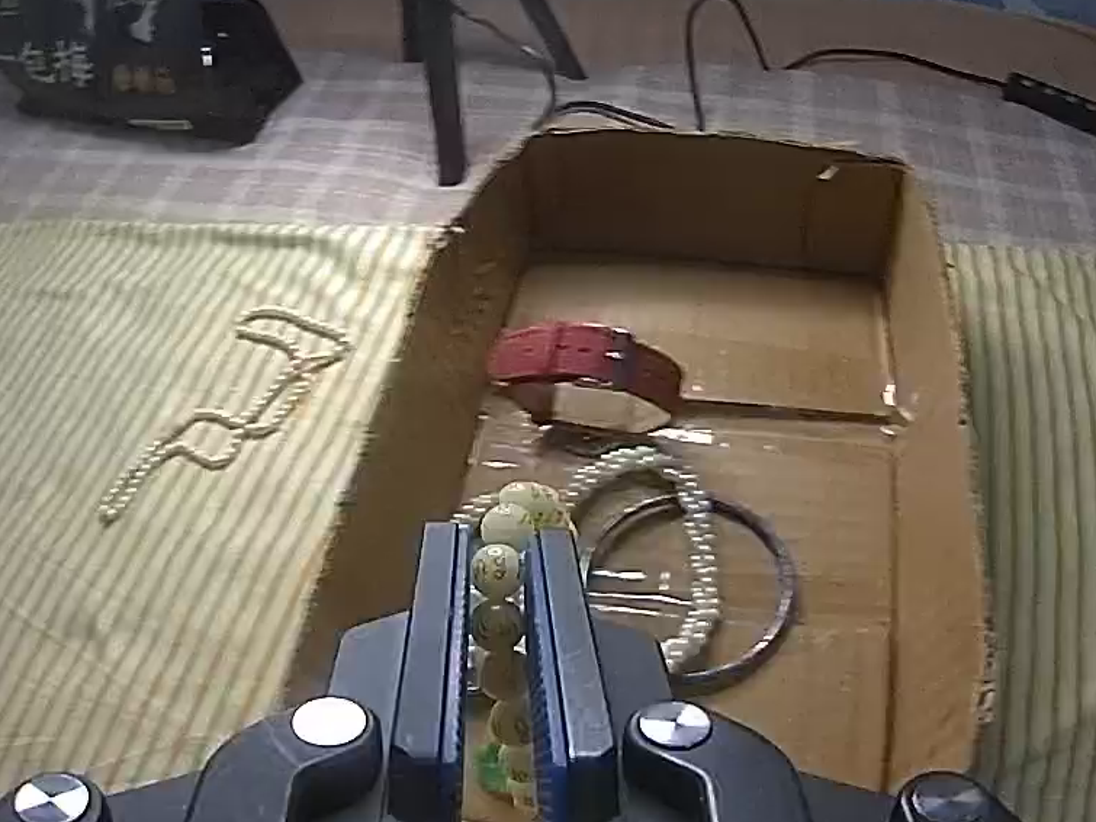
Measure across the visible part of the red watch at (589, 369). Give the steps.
True size: about 6.2 cm
Opposite edges: (488, 373), (678, 367)
Size in pixels = sqrt((678 - 488)^2 + (373 - 367)^2) = 190 px
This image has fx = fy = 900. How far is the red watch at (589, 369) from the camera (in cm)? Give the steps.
Distance from the camera = focal length * true size / size in pixels = 900 * 6.2 / 190 = 29.4 cm
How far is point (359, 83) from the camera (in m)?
0.527
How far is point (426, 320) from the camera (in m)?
0.303
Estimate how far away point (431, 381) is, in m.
0.302
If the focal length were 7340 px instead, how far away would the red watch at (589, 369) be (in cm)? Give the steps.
Distance from the camera = focal length * true size / size in pixels = 7340 * 6.2 / 190 = 239.5 cm
